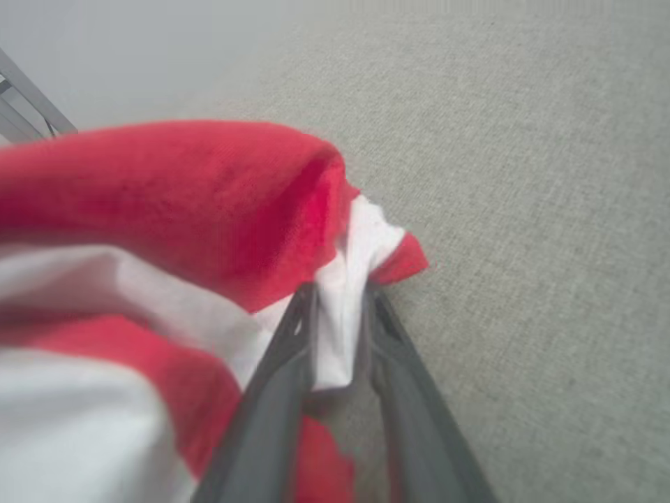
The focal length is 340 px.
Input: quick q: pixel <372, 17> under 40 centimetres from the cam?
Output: yes
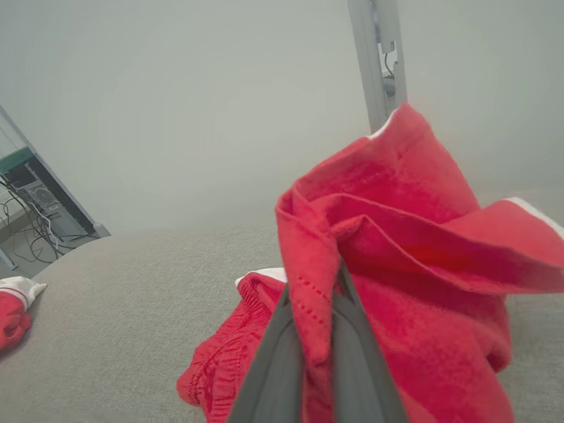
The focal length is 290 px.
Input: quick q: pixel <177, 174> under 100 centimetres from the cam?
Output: yes
